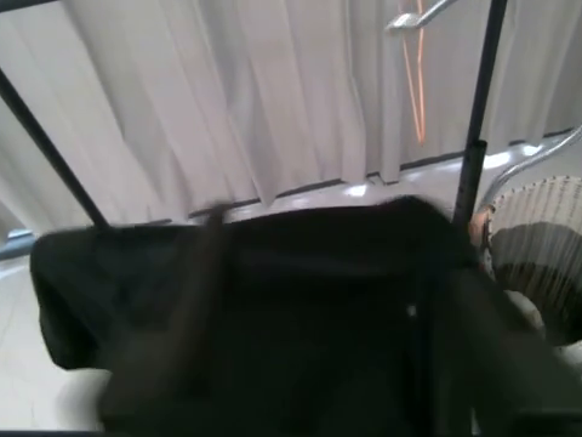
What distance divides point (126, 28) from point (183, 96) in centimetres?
28.4

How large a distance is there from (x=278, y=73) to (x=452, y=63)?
0.671m

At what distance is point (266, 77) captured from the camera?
1.438 meters

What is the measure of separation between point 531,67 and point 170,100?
4.577 feet

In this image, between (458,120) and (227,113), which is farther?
(458,120)

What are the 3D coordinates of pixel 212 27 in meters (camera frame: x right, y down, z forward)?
(-0.256, -0.626, 1.280)

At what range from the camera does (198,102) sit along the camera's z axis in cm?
145.4

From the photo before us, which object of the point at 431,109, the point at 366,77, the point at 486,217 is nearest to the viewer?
the point at 486,217

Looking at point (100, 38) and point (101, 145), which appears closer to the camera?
point (100, 38)

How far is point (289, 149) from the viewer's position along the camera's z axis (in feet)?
5.459

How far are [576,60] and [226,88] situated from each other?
1389 millimetres

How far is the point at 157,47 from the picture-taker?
1296mm

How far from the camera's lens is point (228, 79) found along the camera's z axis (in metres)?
1.407

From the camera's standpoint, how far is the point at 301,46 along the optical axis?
4.524 feet

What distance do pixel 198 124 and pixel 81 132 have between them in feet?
1.394

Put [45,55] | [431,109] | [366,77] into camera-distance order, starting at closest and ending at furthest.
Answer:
1. [45,55]
2. [366,77]
3. [431,109]

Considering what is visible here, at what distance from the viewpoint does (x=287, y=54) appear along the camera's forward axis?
1.390 meters

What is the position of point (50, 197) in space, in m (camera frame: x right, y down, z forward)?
(-0.990, -0.086, 1.591)

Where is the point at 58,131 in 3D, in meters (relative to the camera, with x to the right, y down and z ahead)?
(-0.847, -0.316, 1.413)

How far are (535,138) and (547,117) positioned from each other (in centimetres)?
10.2

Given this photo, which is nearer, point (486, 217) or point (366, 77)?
point (486, 217)

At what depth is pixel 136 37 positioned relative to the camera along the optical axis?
1.257m

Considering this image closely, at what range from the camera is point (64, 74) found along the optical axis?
128.5cm
